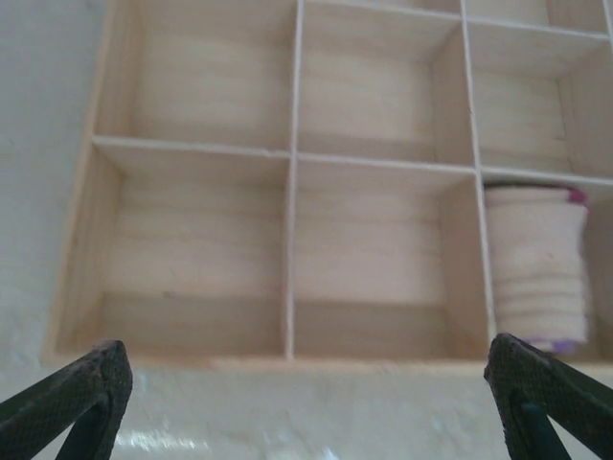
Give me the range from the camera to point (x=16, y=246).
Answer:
22.6 cm
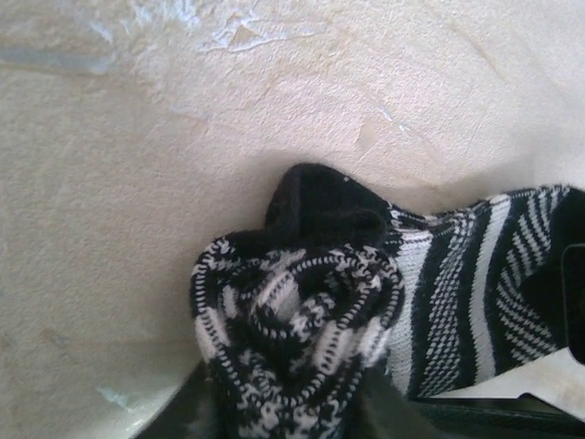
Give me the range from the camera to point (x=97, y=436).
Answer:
8.6 cm
